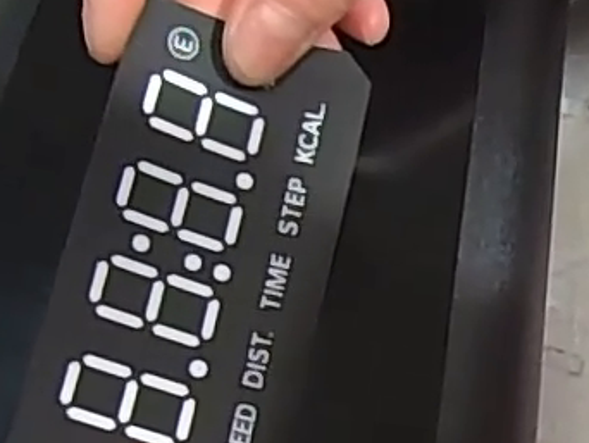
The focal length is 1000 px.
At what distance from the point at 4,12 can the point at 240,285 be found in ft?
0.29

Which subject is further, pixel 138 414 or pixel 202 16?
pixel 202 16

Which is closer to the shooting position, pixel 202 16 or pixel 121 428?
pixel 121 428

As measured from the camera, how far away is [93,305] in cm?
18.2

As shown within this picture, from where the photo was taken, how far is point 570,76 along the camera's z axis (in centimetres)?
28.8

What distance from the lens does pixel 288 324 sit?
188 mm

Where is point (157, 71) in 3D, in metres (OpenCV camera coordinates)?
(-0.027, -0.029, 0.196)

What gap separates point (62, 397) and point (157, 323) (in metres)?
0.02

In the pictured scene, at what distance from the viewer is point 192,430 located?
178 millimetres

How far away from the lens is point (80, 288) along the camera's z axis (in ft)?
0.60

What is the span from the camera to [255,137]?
199 millimetres

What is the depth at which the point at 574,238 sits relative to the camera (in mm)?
263

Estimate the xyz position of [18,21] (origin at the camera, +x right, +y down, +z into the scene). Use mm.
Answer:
(-61, -44, 222)

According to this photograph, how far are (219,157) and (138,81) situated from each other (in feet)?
0.07

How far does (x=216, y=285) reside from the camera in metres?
0.19

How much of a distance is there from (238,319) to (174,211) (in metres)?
0.02

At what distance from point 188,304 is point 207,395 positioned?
0.69 inches

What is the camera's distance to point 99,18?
0.19 meters

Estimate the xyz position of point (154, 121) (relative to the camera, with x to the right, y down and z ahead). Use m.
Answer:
(-0.027, -0.019, 0.194)

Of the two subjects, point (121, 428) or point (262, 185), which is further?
point (262, 185)

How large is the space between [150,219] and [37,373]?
3.6 centimetres
